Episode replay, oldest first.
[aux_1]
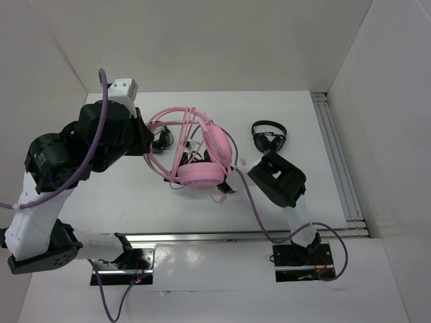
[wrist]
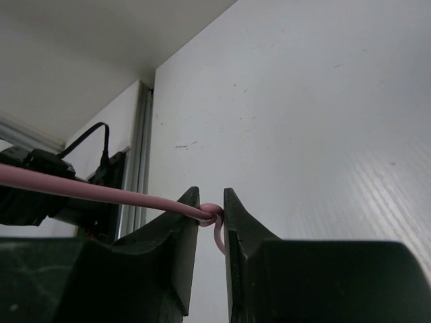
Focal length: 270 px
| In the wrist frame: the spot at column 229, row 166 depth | 284 millimetres |
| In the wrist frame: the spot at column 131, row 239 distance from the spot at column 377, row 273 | 64 millimetres |
